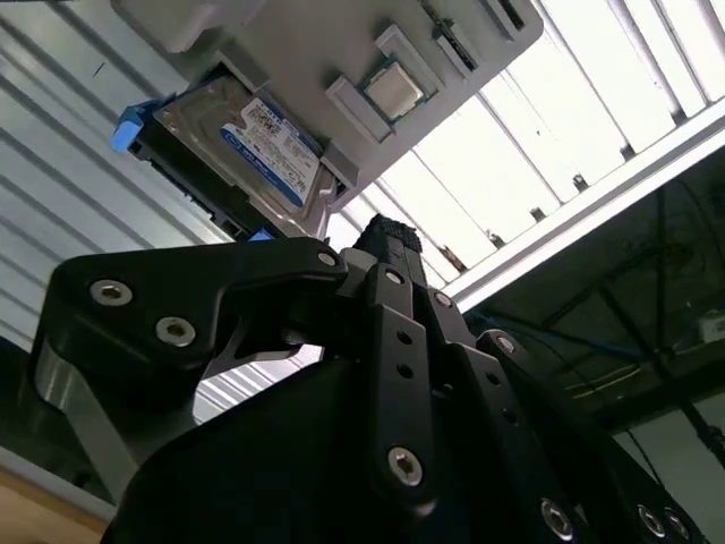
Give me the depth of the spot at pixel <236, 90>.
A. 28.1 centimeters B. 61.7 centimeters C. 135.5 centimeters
A.
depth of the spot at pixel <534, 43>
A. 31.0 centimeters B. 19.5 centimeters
A.
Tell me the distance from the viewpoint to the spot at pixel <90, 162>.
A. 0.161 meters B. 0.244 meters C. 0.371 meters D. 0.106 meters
C.
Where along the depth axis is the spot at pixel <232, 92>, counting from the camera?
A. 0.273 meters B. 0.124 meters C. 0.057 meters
A.
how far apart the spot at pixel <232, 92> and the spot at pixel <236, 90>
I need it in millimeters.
9 millimeters.
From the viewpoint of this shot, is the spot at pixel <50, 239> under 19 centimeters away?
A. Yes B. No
B.
